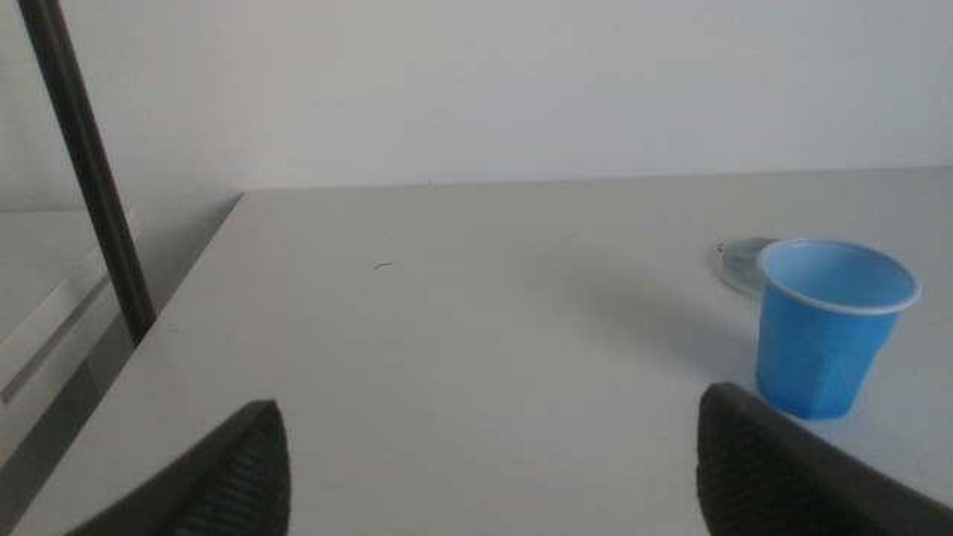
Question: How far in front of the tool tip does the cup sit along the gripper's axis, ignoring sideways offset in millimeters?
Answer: 184 millimetres along the approach axis.

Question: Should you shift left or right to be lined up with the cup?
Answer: Right!

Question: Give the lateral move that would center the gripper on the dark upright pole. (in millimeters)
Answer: My estimate is 231 millimetres to the left.

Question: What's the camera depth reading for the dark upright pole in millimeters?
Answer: It's roughly 400 millimetres from the lens.

